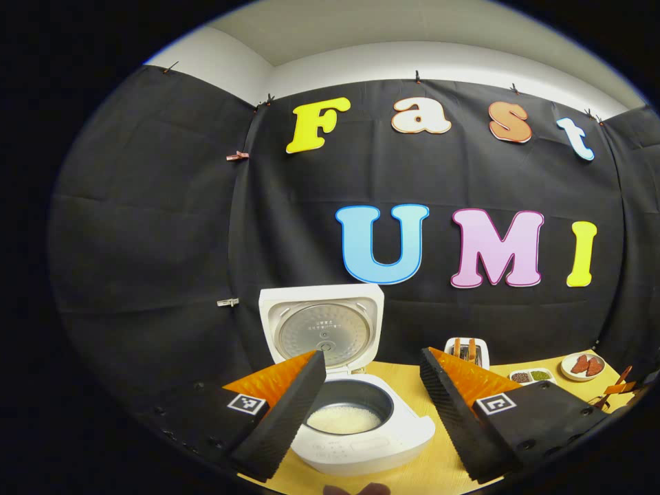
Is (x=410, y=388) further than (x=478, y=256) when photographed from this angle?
No

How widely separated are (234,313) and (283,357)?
641 millimetres

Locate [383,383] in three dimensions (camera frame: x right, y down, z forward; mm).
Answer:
(108, 356, 402)

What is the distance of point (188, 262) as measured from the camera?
2.473 feet

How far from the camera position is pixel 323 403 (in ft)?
1.348

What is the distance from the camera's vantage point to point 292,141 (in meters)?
0.872

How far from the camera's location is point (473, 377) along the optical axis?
0.261 ft

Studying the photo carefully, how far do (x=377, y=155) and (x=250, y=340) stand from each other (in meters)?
1.071

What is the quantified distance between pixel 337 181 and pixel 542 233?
0.795m

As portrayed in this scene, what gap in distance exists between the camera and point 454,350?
0.423 m

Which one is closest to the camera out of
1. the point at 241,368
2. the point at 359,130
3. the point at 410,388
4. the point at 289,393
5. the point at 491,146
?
the point at 289,393

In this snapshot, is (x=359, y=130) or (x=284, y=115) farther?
(x=284, y=115)

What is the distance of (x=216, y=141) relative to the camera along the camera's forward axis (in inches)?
32.21

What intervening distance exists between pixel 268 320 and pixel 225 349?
707 millimetres

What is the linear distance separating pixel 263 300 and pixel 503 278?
2.391ft

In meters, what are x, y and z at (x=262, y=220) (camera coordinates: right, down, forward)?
(-0.294, -0.132, 0.918)

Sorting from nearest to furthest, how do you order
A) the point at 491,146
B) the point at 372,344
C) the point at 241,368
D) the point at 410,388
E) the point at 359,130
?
the point at 372,344 → the point at 410,388 → the point at 491,146 → the point at 359,130 → the point at 241,368

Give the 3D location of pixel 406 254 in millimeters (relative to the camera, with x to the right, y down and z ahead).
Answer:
(259, 25, 711)

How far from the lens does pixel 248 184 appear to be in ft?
3.118

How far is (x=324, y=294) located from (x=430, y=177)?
59.6 centimetres

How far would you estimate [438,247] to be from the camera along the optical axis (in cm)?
67.1

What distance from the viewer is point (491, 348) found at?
0.564 metres
